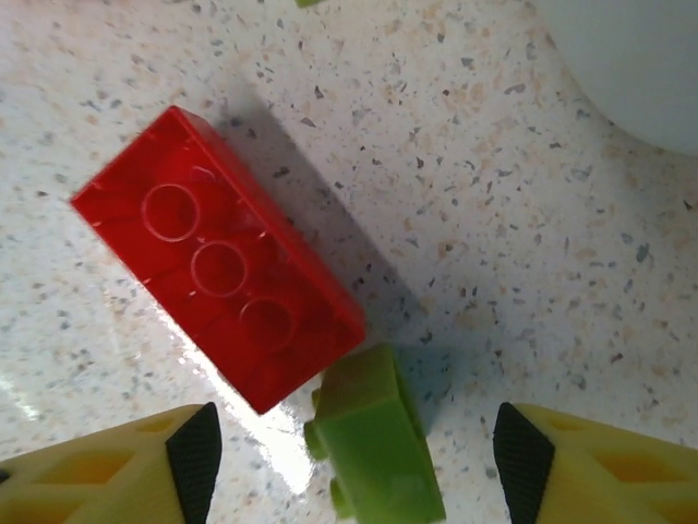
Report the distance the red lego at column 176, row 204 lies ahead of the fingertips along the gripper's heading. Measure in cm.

2.0

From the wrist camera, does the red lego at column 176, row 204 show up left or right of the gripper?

left

